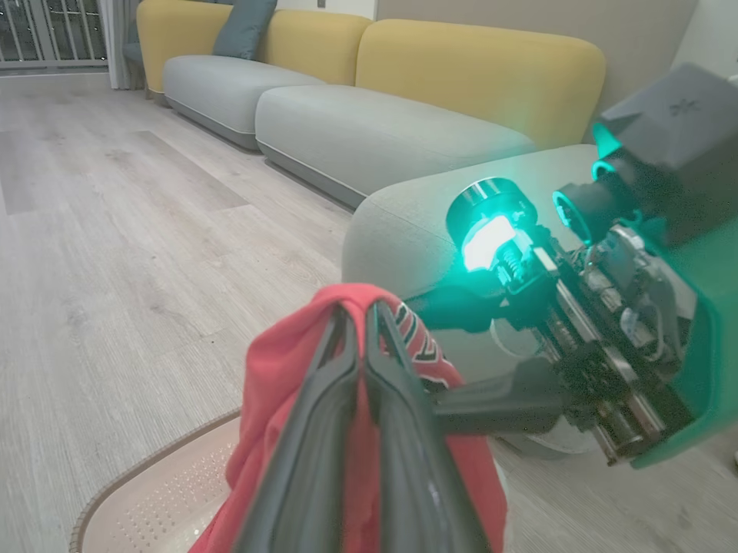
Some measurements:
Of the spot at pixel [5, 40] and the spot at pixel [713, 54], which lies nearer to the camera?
spot at pixel [713, 54]

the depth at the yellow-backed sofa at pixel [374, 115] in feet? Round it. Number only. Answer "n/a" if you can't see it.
4

